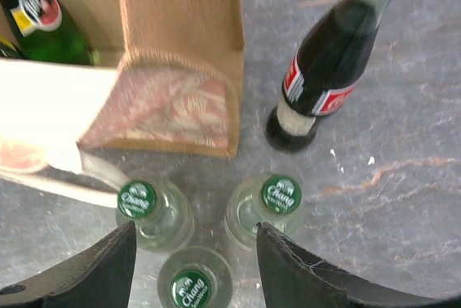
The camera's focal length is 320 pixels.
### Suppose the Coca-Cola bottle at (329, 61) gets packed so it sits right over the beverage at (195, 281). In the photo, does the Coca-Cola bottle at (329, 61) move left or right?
left

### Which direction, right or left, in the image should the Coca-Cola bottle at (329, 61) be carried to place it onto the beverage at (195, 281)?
left

